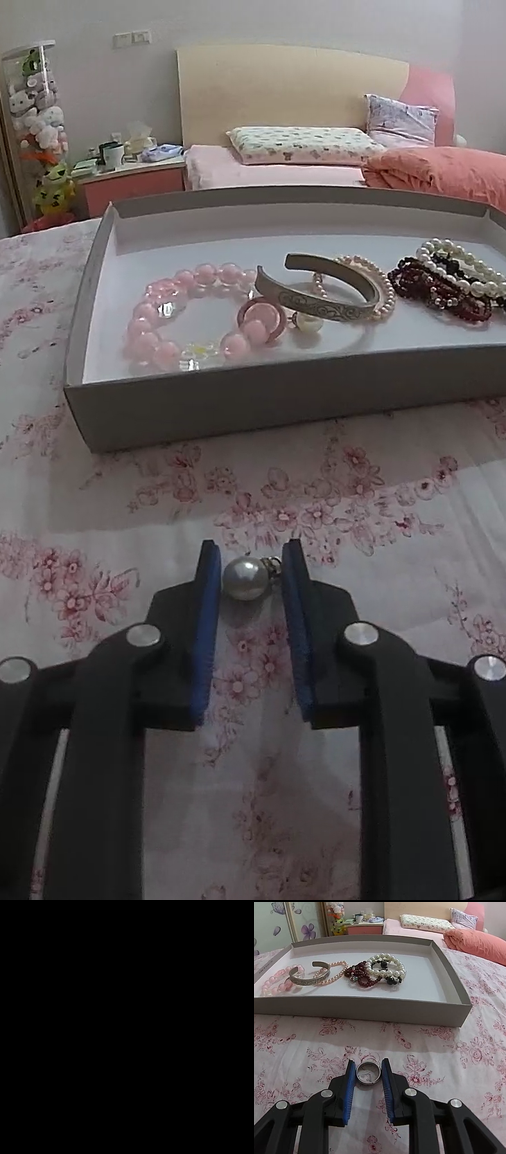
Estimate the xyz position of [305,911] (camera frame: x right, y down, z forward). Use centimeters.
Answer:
(-83.6, -136.3, 119.4)

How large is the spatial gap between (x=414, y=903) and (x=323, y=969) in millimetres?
2039

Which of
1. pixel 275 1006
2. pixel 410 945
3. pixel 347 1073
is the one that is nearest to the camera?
pixel 347 1073

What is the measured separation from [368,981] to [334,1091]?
0.508ft

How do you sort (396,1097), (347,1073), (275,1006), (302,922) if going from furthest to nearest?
1. (302,922)
2. (275,1006)
3. (347,1073)
4. (396,1097)

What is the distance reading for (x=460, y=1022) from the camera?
149 mm

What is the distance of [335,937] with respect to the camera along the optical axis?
26.8 cm

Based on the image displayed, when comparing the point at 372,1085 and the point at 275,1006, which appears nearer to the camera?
the point at 372,1085

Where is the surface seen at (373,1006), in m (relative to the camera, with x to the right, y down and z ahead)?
(-0.006, -0.020, 0.142)

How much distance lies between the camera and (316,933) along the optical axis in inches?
61.92

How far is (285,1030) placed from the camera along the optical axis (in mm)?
153

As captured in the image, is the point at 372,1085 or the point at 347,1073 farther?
the point at 372,1085

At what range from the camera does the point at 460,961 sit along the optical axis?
0.910ft

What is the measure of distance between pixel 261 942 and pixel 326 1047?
51.25 inches

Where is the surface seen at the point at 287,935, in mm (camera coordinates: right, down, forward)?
(-897, -933, 1075)

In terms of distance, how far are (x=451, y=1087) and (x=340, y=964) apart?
0.805 ft

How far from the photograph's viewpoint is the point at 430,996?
18.9cm

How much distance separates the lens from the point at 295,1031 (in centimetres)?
15.2

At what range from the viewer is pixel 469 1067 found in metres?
0.127

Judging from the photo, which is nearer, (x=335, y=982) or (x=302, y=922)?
(x=335, y=982)

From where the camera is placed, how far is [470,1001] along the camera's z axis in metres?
0.135

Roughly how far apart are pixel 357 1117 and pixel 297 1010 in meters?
0.130

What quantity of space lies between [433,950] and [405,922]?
1.548 m
